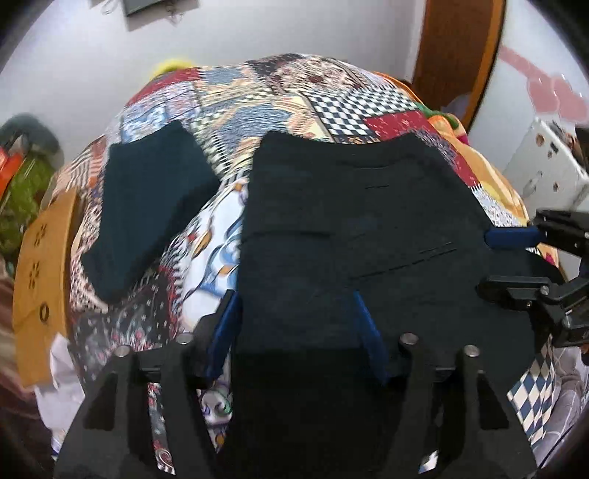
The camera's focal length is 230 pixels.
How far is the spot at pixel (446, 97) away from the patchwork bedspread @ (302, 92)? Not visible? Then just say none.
1959 mm
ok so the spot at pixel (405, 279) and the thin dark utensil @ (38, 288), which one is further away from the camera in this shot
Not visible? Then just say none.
none
